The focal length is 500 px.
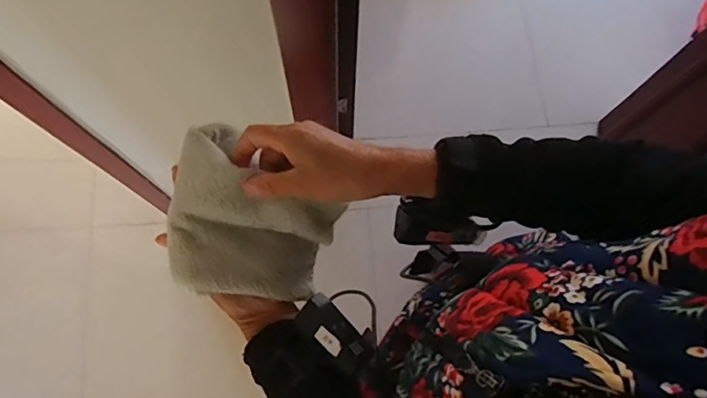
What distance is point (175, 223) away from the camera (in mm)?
425

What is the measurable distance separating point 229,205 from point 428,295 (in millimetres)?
205

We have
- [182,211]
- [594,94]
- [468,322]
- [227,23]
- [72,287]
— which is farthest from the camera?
[594,94]

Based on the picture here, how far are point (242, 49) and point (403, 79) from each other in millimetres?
1656

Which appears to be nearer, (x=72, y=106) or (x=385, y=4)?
(x=72, y=106)

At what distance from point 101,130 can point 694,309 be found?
0.810m

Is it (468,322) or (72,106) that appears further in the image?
(72,106)

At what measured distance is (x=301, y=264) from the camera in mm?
457

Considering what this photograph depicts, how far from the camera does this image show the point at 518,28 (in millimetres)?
1874

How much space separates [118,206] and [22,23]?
2.896ft

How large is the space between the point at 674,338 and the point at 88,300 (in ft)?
4.816

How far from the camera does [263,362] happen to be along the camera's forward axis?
425 millimetres

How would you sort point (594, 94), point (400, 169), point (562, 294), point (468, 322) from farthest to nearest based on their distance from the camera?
point (594, 94)
point (400, 169)
point (468, 322)
point (562, 294)

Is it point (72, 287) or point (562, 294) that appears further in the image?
point (72, 287)

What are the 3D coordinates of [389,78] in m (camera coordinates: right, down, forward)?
(0.160, -0.541, 2.221)

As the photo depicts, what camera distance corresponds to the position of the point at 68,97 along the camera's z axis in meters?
0.681

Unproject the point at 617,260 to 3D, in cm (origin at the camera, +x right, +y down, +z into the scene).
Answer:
(13.6, 3.2, 25.6)

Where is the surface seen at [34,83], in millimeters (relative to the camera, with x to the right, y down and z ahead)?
(-410, -148, 637)

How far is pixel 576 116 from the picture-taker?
192.3cm

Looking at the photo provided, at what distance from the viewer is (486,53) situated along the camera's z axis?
1.999 m

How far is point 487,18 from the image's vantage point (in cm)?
194.7

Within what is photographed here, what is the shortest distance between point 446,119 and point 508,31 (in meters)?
0.462

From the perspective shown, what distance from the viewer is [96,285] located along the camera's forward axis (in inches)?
54.00
